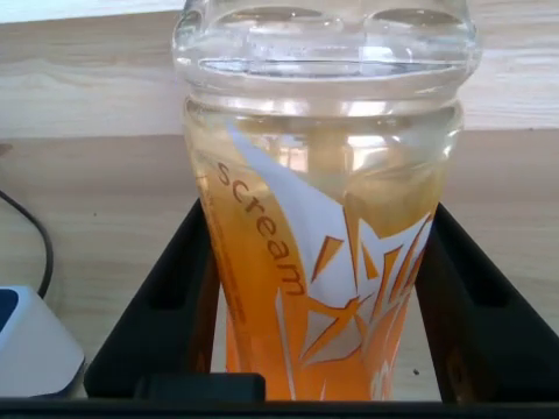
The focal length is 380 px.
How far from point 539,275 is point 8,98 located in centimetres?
58.6

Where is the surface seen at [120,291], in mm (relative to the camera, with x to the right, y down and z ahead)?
(-113, 59, 272)

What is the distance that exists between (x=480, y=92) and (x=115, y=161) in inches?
15.91

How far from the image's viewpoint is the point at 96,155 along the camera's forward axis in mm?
446

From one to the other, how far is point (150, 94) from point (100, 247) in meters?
0.20

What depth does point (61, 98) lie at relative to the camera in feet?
1.52

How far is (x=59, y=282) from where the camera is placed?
0.947 ft

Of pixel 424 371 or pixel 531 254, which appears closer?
pixel 424 371

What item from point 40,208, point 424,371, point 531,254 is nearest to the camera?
point 424,371

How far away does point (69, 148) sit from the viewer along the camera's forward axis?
0.47 m

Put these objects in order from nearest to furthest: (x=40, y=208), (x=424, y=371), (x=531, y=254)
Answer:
1. (x=424, y=371)
2. (x=531, y=254)
3. (x=40, y=208)

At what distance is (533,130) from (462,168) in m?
0.13

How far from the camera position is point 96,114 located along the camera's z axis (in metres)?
0.47

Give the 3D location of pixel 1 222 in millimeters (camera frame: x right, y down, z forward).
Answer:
(-259, 13, 358)

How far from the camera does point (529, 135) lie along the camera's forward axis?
1.308 feet

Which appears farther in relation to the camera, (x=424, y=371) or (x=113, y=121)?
(x=113, y=121)

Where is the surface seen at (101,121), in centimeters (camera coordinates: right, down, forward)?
(-22.1, -11.0, 47.6)

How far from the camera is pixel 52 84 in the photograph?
451 mm

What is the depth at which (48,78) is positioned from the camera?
0.45 m

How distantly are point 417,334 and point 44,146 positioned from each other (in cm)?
48.0

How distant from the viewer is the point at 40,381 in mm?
188

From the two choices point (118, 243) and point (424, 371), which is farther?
point (118, 243)

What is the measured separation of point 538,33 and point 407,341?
0.33 metres
